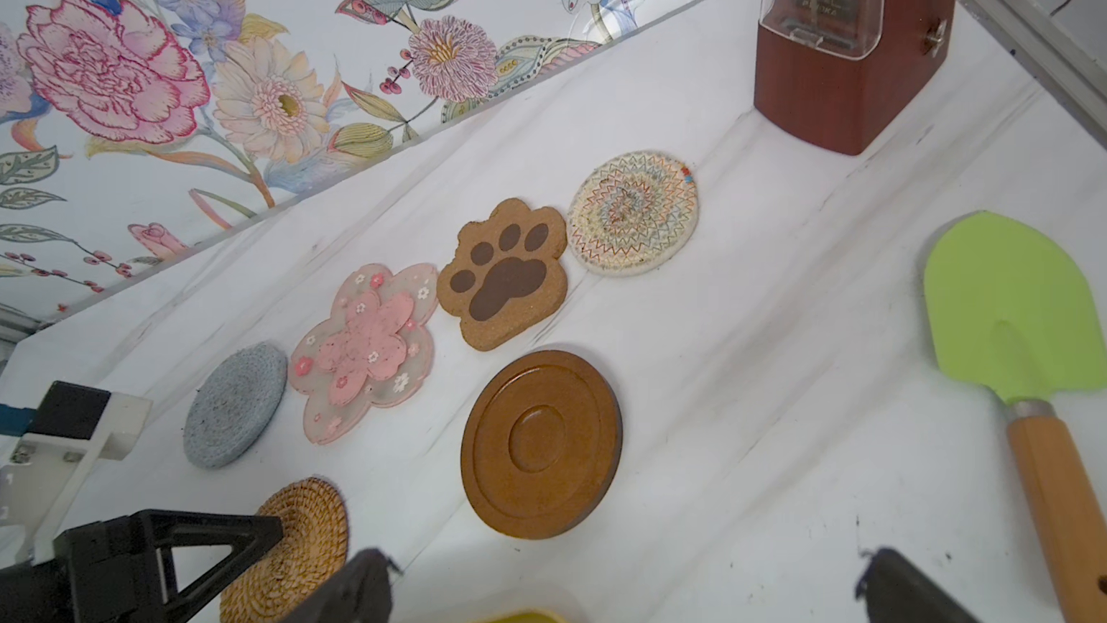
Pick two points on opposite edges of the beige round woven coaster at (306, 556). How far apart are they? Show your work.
True span ≈ 11.0 cm
Opposite edges: (219, 607), (342, 500)
Span in pixels = √((342 − 219)² + (607 − 500)²) = 163 px
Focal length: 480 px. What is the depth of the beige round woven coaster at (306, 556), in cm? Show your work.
Distance from the camera = focal length × true span ÷ span in pixels = 480 × 11.0 ÷ 163 = 32.4 cm
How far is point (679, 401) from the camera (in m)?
0.292
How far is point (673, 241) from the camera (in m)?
0.338
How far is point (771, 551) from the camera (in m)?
0.241
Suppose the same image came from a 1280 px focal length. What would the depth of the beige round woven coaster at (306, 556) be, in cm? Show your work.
Distance from the camera = focal length × true span ÷ span in pixels = 1280 × 11.0 ÷ 163 = 86.4 cm
